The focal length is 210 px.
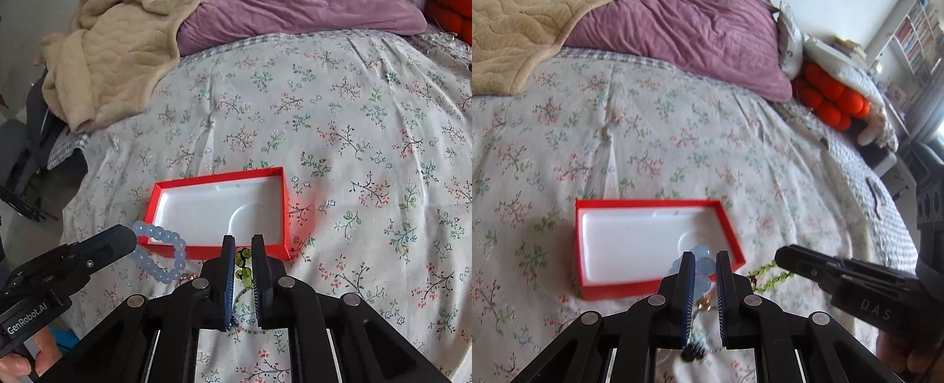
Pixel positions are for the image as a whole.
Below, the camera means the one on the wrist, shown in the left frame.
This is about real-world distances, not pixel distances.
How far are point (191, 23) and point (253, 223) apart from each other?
2.119ft

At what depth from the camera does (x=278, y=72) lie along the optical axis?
1.177ft

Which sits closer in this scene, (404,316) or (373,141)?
(404,316)

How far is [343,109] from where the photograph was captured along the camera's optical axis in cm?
29.6

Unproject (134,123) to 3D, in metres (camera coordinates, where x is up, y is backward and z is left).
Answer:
(0.178, -0.493, 0.271)

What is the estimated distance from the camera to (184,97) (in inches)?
16.97

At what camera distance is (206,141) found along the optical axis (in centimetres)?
36.3

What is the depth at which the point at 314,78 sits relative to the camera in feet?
1.096

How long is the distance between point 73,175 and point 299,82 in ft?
3.128

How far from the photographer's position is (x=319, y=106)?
12.51 inches

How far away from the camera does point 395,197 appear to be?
20.8 centimetres

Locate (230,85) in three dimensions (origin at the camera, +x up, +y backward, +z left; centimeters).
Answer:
(21.5, -39.2, 1.2)

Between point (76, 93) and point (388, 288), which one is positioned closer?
point (388, 288)

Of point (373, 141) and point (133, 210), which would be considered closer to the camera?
point (373, 141)

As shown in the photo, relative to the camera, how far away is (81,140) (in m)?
0.671

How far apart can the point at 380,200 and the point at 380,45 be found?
0.374 meters

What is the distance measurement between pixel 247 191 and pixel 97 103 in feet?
2.367

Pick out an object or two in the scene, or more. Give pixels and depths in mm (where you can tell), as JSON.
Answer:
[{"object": "purple pillow", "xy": [302, 0]}, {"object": "green bead bracelet", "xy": [244, 265]}, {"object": "beige blanket", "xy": [112, 58], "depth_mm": 561}]
